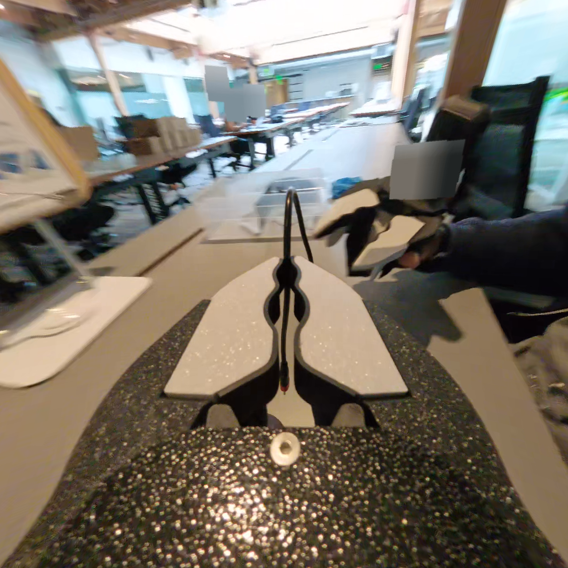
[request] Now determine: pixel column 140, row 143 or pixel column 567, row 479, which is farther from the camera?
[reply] pixel column 140, row 143
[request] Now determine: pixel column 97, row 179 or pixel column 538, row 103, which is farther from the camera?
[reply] pixel column 97, row 179
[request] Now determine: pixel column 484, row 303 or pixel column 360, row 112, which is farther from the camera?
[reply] pixel column 360, row 112
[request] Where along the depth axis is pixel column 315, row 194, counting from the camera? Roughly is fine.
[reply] about 49 cm
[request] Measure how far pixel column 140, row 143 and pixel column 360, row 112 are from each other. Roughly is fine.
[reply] about 375 cm
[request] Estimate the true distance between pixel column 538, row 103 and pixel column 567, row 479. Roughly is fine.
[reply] about 97 cm
